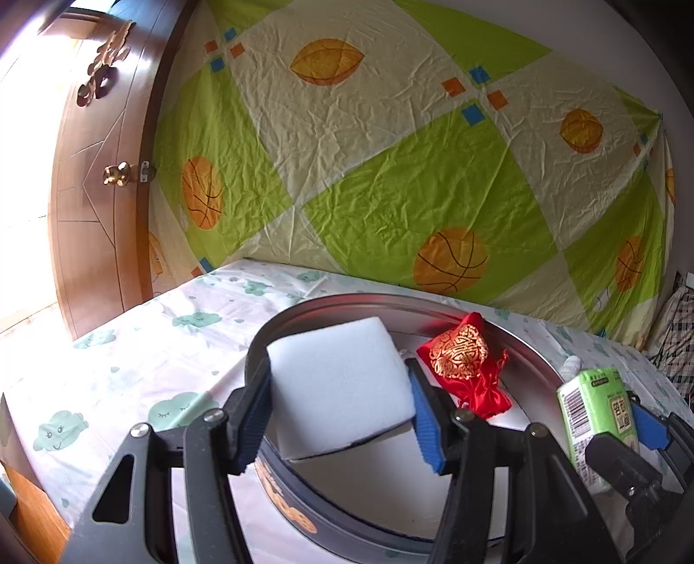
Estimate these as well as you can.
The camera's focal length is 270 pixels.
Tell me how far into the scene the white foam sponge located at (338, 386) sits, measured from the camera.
Approximately 9.9cm
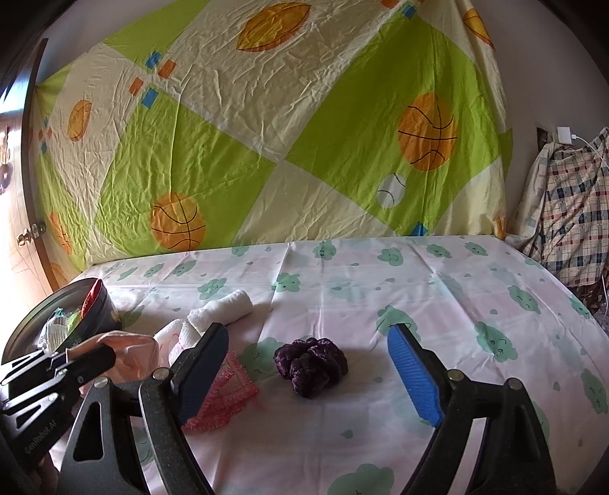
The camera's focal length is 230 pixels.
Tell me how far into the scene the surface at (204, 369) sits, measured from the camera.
Approximately 8.2cm
